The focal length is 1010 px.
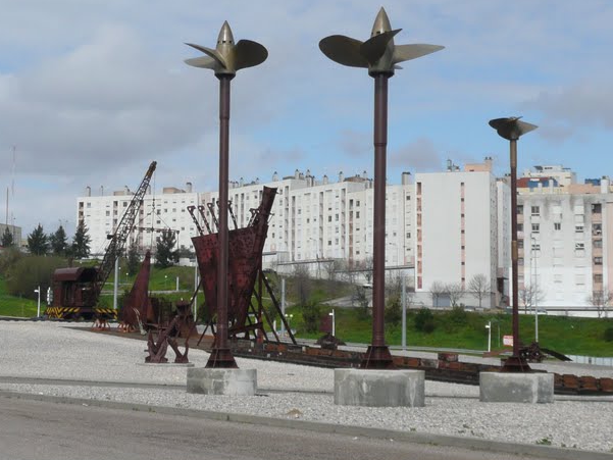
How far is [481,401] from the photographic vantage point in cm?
2109

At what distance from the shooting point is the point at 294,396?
20.1 m

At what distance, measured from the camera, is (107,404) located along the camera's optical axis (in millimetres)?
16917

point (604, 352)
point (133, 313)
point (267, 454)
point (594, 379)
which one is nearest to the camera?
point (267, 454)

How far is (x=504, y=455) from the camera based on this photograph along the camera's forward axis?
1168 cm

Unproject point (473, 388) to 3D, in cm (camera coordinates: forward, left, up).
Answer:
(3070, -495, -470)

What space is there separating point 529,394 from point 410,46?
748cm

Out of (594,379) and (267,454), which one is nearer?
(267,454)

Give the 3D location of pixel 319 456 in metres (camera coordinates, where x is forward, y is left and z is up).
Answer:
(11.29, -0.14, -2.50)

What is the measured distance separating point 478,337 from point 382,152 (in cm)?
6296

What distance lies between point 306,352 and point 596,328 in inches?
1806

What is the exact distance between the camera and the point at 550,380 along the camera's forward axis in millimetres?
21287

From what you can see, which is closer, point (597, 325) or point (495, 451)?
point (495, 451)

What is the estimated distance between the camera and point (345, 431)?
13.5 meters

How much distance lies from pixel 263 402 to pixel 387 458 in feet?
20.3

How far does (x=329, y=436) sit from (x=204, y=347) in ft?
107

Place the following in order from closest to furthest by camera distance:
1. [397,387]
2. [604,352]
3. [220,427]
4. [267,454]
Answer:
1. [267,454]
2. [220,427]
3. [397,387]
4. [604,352]

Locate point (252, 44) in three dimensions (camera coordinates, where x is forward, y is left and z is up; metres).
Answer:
(20.03, 1.07, 3.67)

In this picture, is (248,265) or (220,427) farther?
(248,265)

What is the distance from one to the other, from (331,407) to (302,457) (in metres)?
5.25

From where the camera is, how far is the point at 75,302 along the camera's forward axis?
225 feet

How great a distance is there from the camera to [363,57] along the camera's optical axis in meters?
18.4

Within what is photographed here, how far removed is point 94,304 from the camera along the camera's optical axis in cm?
6892
